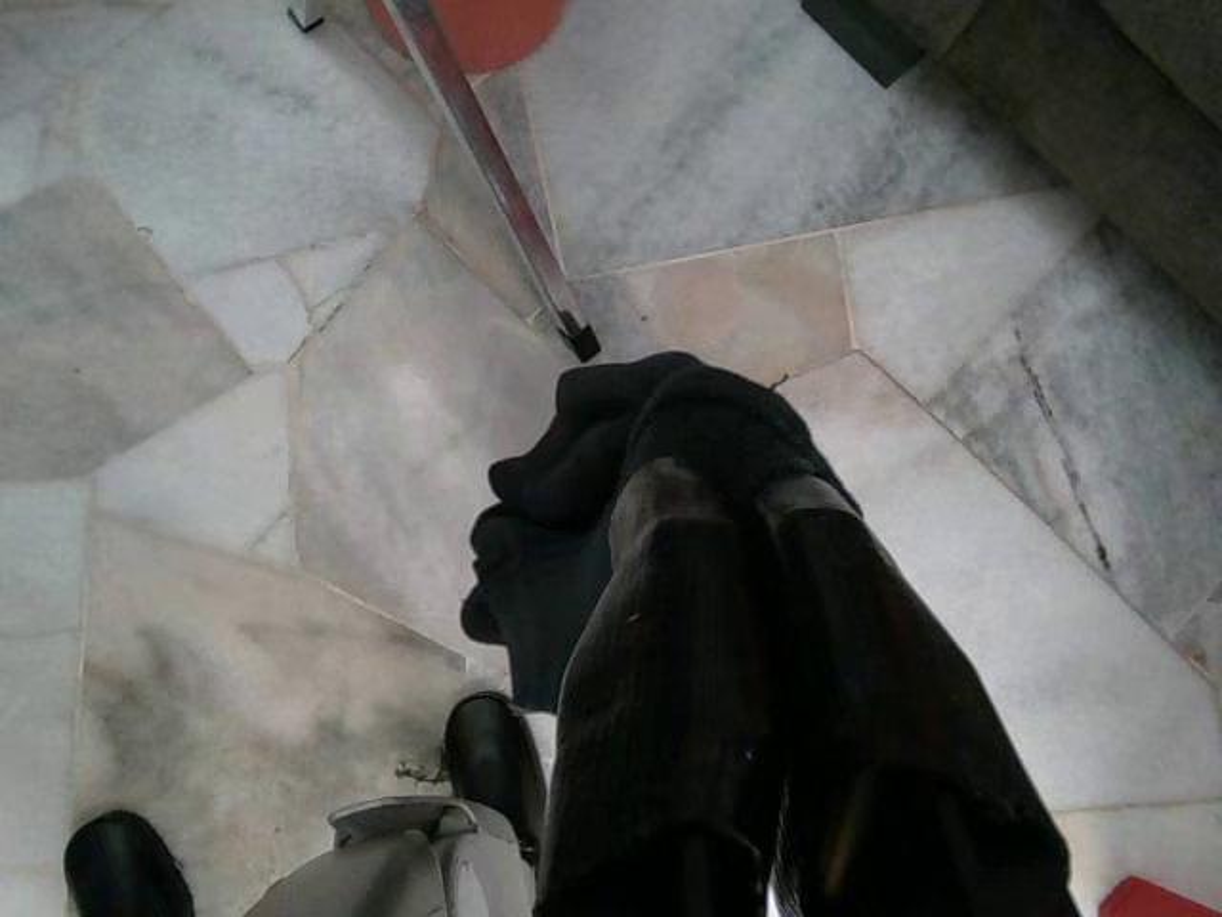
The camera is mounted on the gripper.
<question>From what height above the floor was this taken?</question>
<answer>0.674 m.</answer>
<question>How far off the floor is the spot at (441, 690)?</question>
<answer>0.000 m.</answer>
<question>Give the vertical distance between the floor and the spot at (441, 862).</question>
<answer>0.293 m.</answer>
